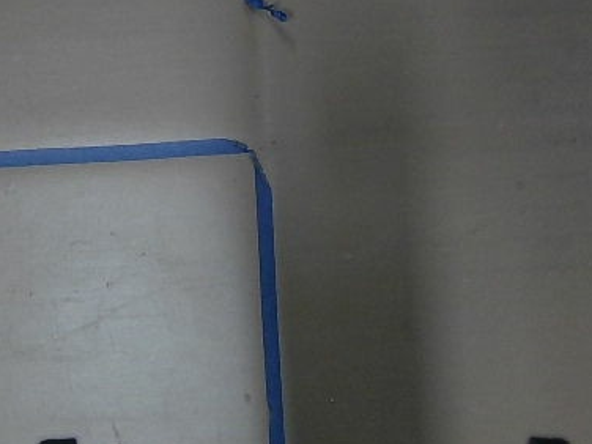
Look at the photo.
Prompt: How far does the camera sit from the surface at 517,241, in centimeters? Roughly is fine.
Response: Approximately 47 cm.

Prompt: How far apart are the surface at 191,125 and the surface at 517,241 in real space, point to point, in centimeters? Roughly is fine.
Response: 22 cm

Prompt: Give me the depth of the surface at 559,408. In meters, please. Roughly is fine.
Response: Approximately 0.49 m.

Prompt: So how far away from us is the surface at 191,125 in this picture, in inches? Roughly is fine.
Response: I'd estimate 17 in.

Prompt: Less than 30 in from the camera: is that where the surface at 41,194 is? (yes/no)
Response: yes

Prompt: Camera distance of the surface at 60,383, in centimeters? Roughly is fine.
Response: I'd estimate 47 cm.

